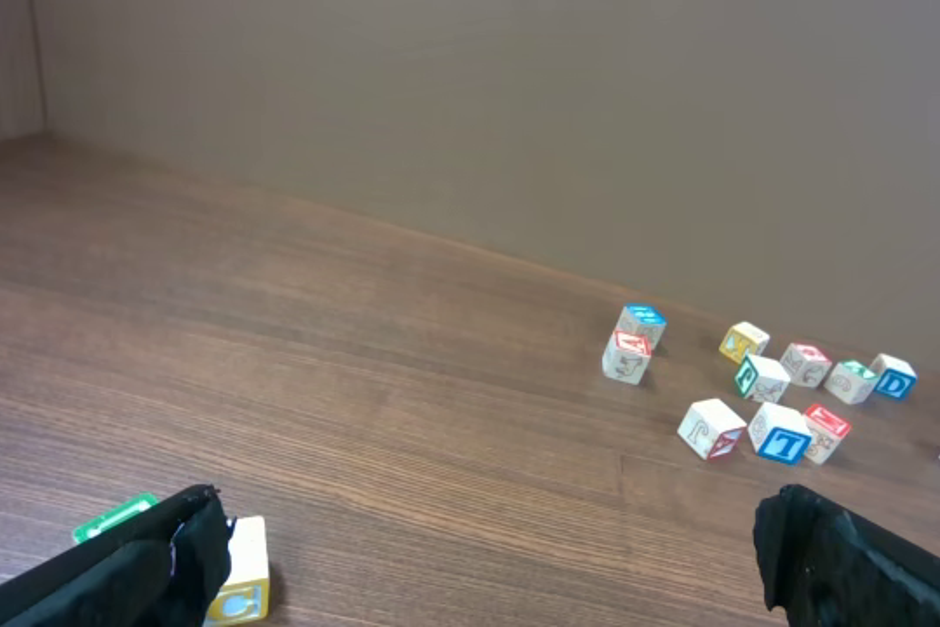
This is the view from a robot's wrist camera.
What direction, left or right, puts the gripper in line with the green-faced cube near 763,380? right
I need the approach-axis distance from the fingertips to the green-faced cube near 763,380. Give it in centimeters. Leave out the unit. 33.3
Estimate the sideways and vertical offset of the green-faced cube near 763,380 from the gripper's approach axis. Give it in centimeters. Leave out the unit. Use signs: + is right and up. [22.0, -18.7]
